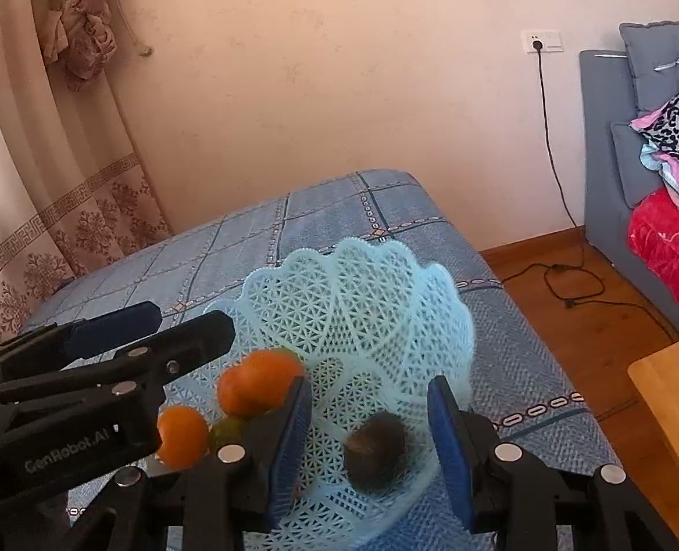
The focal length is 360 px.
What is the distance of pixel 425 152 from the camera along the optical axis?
3.652 ft

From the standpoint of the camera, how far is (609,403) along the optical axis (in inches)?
29.02

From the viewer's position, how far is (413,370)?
18.0cm

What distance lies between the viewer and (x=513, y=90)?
3.227 ft

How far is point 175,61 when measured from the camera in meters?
0.913

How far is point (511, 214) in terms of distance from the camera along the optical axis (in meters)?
1.246

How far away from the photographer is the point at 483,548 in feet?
0.364

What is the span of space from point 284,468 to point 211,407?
0.516ft

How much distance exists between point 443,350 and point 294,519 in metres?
0.109

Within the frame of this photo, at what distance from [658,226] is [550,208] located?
0.474m

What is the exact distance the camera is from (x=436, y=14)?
2.811ft

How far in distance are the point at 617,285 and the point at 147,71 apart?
182.7cm

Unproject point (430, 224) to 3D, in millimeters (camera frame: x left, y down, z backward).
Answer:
(-93, -53, -360)

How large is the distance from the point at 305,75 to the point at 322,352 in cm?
99.3

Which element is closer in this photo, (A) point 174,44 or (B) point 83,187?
(B) point 83,187

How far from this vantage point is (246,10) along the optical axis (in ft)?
2.781

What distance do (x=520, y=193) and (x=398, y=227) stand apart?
107.0 centimetres

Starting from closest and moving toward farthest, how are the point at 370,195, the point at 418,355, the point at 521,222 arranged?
the point at 418,355 < the point at 370,195 < the point at 521,222

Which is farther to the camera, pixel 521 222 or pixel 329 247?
pixel 521 222

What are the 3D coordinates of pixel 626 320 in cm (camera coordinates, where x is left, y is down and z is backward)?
(-96.7, 14.0, -91.9)

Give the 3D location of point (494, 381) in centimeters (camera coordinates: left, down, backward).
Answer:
(-8.9, 6.1, -18.7)

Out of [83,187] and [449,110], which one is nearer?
[83,187]

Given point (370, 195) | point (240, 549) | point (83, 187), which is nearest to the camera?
point (240, 549)
